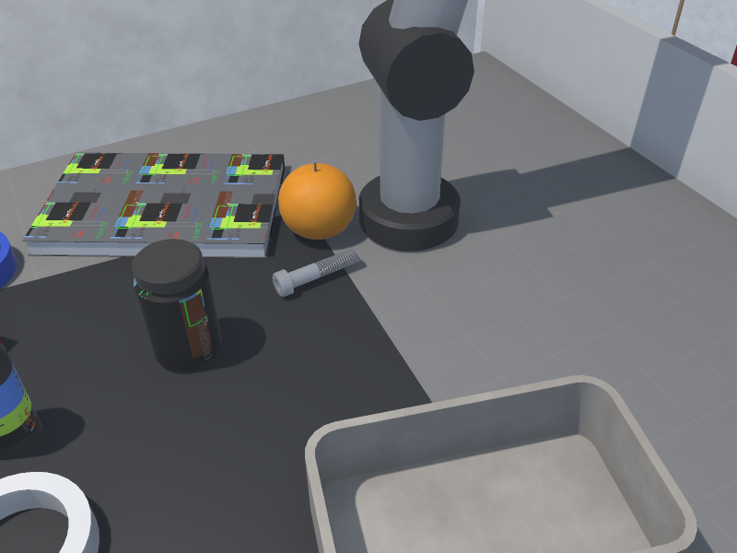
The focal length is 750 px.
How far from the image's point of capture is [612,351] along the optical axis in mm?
663

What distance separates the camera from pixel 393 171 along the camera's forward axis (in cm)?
73.7

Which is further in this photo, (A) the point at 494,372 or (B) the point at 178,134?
(B) the point at 178,134

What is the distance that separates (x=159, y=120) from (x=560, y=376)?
65.4 cm

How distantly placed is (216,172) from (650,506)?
1.872ft

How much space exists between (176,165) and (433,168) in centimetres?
31.3

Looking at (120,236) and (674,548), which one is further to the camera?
(120,236)

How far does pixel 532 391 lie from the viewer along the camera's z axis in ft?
1.796

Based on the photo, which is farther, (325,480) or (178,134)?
(178,134)

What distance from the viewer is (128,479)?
567 mm

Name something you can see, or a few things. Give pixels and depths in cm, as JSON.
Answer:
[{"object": "jar", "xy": [177, 303], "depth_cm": 59.4}, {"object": "book", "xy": [160, 205], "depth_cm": 80.3}, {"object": "bolt", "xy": [312, 271], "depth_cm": 72.1}]

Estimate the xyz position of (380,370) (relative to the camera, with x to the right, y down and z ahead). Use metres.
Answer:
(0.011, 0.082, 0.648)

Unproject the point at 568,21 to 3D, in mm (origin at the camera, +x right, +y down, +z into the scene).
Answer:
(255, -324, 949)

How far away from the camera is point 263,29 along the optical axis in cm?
100.6

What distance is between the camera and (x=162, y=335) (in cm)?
61.6

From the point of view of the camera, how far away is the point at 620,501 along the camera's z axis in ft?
1.792

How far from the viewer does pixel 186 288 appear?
1.954ft

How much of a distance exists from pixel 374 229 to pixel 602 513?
356 millimetres
